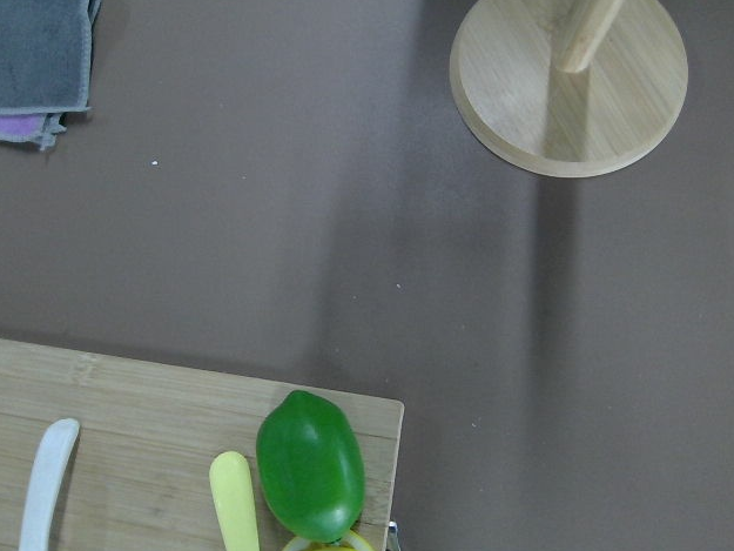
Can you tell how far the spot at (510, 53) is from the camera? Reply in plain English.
Its depth is about 34.9 cm.
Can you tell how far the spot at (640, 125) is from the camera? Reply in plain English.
Its depth is about 33.5 cm.
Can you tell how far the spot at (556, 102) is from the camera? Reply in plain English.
Its depth is about 34.0 cm.
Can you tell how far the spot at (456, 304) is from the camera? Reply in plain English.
Its depth is about 32.7 cm.
